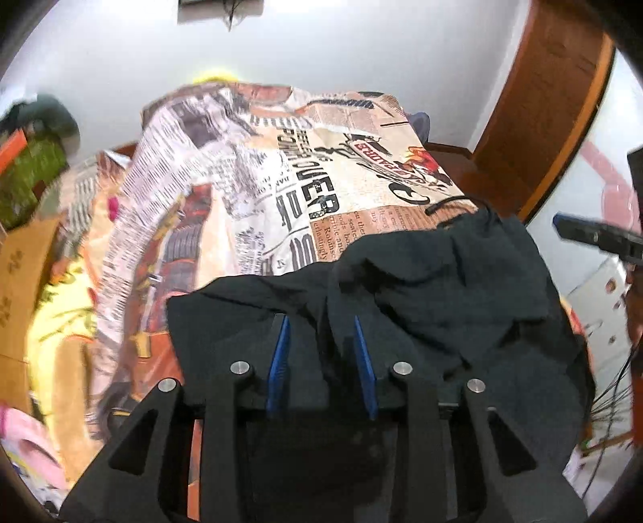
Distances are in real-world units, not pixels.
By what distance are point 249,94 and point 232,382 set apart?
0.651 m

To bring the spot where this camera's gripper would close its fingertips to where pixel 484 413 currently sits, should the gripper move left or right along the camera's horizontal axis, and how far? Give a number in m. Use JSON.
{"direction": "right", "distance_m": 0.049}

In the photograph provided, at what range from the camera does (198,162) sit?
375 millimetres

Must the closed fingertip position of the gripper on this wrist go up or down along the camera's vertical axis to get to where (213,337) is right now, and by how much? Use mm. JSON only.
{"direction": "down", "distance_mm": 44}

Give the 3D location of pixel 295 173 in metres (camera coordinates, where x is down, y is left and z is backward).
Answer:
(-0.121, 0.039, -0.337)

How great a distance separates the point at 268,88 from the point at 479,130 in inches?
78.65

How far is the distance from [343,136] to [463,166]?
171.5 centimetres

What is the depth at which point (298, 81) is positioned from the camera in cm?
110.1

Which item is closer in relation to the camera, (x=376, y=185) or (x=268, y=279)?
(x=268, y=279)

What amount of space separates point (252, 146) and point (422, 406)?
46.4 centimetres

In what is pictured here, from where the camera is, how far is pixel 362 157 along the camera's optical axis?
49.9cm

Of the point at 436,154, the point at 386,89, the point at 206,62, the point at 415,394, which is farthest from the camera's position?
the point at 436,154

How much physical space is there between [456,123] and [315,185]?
6.501 ft

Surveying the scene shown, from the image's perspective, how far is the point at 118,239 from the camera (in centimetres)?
31.3

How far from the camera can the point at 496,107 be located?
1386 millimetres

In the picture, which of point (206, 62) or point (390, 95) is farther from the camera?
point (206, 62)

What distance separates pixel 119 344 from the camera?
239mm

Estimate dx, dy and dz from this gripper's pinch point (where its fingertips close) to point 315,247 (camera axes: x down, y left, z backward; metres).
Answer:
(-0.048, 0.009, -0.167)

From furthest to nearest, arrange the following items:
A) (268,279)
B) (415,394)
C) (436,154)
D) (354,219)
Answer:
(436,154) → (354,219) → (268,279) → (415,394)

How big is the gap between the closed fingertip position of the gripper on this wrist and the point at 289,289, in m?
0.113

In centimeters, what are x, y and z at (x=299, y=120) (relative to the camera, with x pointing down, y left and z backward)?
(-33.4, 5.8, -52.8)

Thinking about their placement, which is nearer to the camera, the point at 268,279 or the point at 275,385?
the point at 275,385

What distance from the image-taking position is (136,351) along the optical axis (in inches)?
9.20

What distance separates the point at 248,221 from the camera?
345 mm

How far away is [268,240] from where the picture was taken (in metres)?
0.321

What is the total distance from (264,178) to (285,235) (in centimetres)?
10.0

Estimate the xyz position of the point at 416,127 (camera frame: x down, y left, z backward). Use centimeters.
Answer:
(-78.4, -55.9, -125.0)
